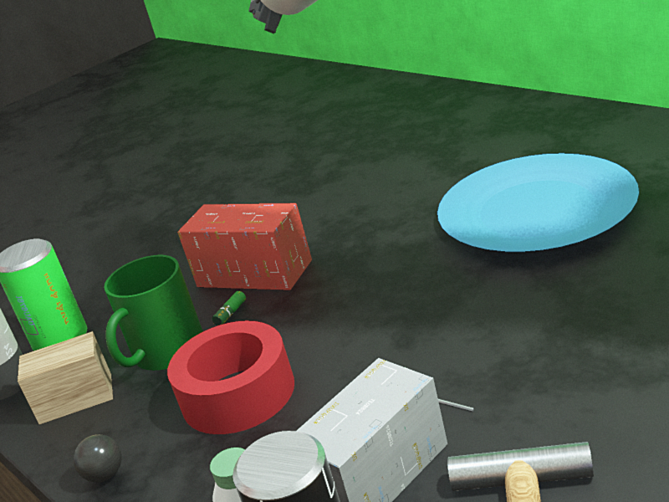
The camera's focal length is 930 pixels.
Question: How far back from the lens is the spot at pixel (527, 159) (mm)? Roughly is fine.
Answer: About 1190 millimeters.

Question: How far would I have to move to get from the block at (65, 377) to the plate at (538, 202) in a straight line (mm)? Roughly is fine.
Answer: About 571 millimeters.

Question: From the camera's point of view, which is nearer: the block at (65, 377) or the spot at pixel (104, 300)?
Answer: The block at (65, 377).

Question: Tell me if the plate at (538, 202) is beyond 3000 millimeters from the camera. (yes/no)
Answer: No.

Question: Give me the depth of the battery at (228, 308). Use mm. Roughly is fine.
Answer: About 1048 millimeters.

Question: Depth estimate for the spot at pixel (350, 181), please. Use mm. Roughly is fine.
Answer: About 1287 millimeters.

